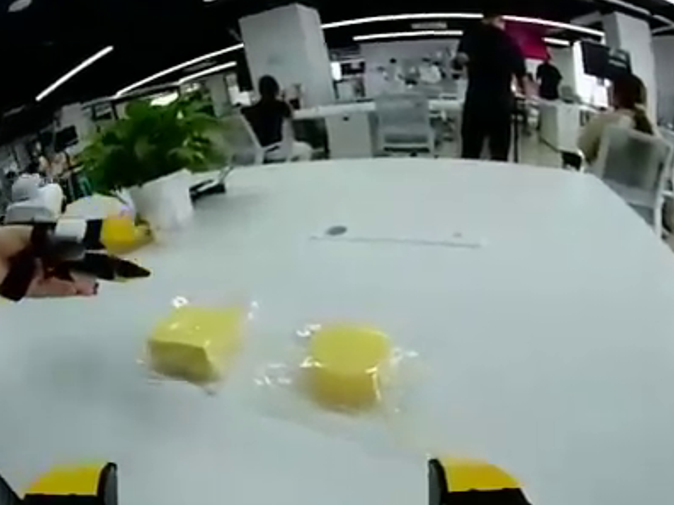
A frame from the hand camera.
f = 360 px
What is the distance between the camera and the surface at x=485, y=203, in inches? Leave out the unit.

27.9

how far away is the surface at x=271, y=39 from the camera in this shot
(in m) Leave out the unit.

4.657

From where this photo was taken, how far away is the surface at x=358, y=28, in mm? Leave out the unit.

5385

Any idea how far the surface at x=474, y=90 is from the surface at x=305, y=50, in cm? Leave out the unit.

319.3

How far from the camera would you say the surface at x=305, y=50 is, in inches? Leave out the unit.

184.1

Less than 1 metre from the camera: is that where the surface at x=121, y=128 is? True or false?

True.

